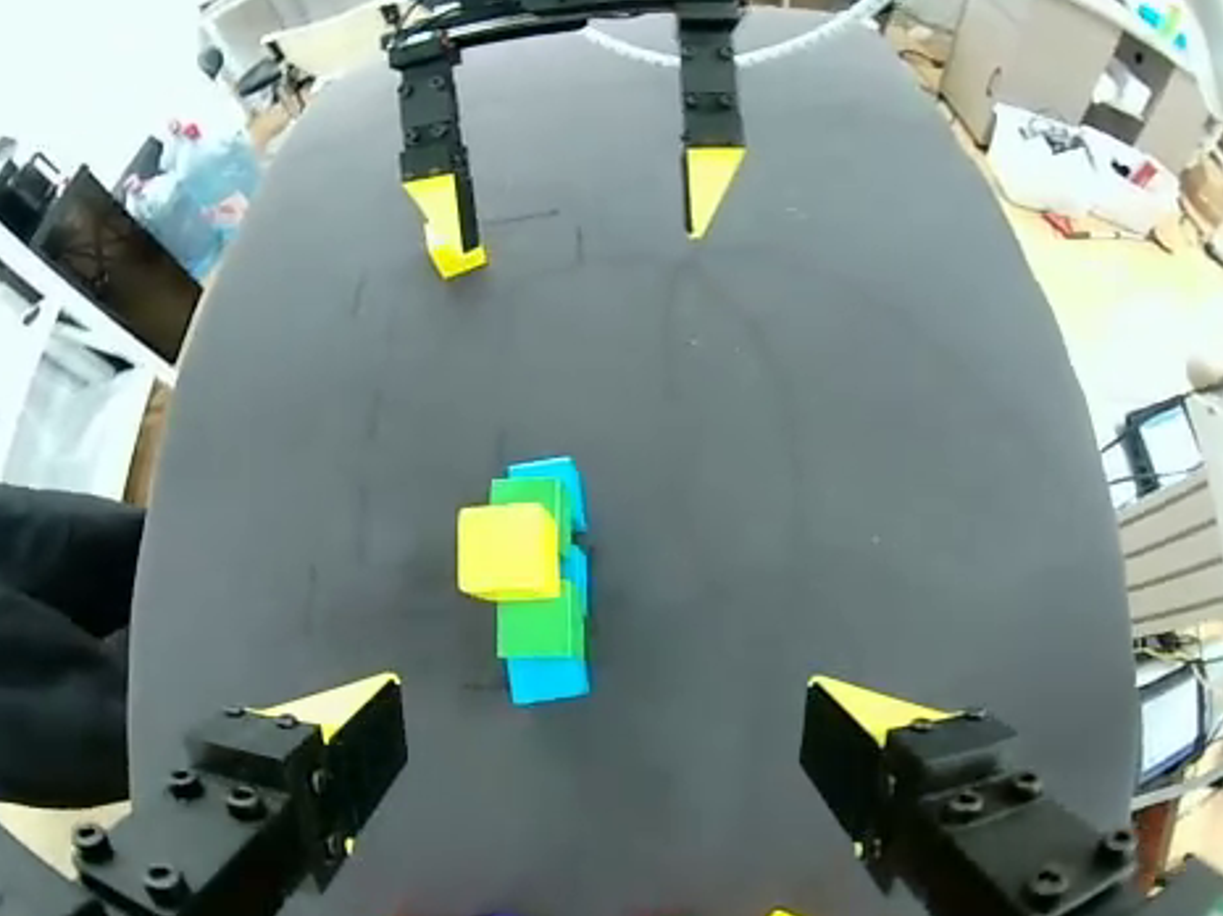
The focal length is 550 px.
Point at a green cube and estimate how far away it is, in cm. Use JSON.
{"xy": [543, 627], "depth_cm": 20.9}
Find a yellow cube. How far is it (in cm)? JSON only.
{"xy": [508, 543], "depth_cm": 19.1}
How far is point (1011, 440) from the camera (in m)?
0.264
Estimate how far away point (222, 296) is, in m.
0.388
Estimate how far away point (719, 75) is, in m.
0.159
